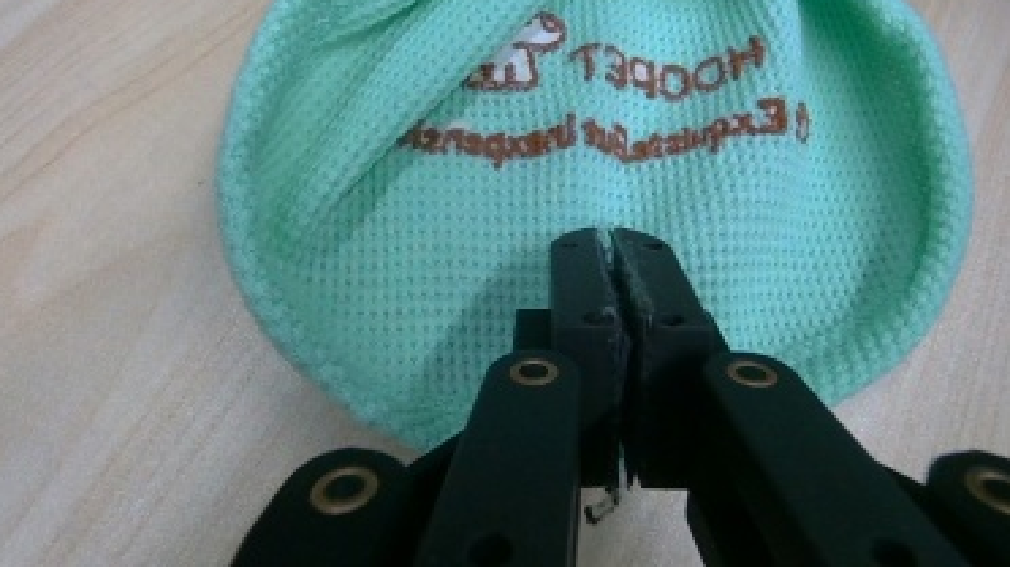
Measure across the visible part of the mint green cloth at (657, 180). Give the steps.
True span ≈ 13.0 cm
Endpoints: (221, 180), (967, 180)
Span in the image = 967 - 221 = 746 px
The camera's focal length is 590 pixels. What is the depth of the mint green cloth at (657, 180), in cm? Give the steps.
Distance from the camera = focal length * true span / span in the image = 590 * 13.0 / 746 = 10.3 cm
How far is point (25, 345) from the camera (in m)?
0.100
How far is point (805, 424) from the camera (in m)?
0.060
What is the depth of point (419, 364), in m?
0.090
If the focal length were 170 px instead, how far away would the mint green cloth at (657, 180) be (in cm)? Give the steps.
Distance from the camera = focal length * true span / span in the image = 170 * 13.0 / 746 = 3.0 cm
